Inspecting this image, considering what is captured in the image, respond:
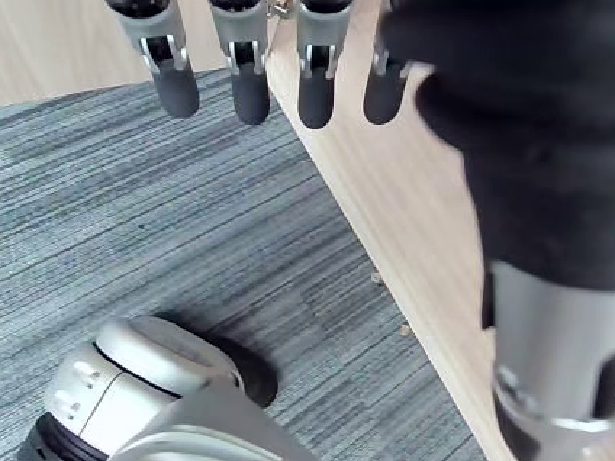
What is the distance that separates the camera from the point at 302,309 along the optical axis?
621 millimetres

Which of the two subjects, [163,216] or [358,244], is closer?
[163,216]

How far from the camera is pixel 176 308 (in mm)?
578

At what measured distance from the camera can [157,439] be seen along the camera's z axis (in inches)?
7.90

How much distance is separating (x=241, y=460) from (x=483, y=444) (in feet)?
1.851

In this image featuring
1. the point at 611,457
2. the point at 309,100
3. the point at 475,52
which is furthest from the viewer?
the point at 611,457

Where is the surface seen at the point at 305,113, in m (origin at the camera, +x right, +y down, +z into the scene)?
(-0.001, -0.050, 0.183)

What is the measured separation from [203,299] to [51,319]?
0.590 feet

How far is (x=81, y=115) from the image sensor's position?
0.583m

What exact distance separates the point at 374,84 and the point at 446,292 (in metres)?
0.522

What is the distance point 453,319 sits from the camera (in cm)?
60.8

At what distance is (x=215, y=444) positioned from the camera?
19.5cm

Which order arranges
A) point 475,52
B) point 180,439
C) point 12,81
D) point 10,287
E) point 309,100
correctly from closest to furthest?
point 475,52
point 309,100
point 180,439
point 12,81
point 10,287

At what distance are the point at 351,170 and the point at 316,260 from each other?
0.138 metres

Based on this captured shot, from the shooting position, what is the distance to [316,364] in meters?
0.613

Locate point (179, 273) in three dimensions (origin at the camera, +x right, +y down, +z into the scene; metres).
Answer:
(-0.169, 0.055, 0.585)

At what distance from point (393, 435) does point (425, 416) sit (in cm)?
5.4

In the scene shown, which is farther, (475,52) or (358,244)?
(358,244)

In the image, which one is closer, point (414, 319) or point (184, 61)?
point (184, 61)

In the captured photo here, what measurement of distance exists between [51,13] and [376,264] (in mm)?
492

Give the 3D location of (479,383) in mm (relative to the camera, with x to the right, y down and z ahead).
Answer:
(228, 201, 605)

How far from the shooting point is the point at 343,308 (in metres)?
0.636

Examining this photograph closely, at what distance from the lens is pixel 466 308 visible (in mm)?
615
